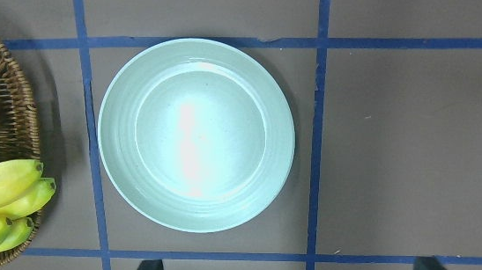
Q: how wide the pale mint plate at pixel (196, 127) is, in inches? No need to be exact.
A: 8 in
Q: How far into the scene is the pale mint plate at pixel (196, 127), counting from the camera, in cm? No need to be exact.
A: 43 cm
